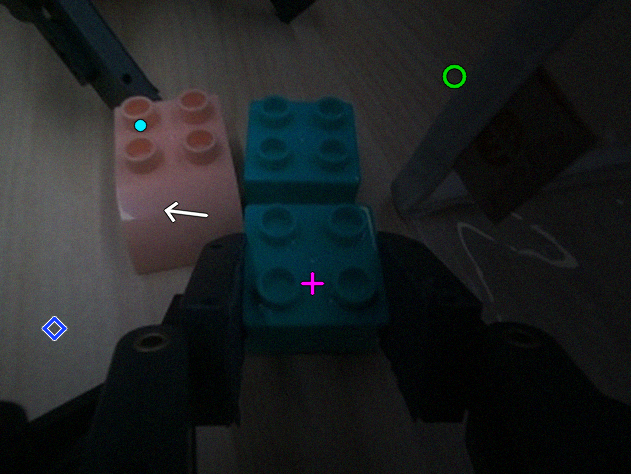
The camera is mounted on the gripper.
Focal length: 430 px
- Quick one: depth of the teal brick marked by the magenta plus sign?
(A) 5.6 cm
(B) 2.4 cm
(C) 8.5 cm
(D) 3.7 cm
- C
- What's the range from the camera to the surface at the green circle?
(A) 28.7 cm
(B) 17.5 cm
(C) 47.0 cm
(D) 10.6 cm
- B
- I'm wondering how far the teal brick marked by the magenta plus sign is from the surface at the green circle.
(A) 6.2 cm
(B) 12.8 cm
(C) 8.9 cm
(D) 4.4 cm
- B
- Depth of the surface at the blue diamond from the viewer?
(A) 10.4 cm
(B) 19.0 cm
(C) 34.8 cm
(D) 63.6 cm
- A
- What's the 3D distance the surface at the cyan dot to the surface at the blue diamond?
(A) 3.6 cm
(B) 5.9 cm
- B
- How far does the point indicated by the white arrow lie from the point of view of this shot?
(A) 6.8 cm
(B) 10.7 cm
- B
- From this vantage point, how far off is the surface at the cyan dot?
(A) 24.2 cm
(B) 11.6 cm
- B
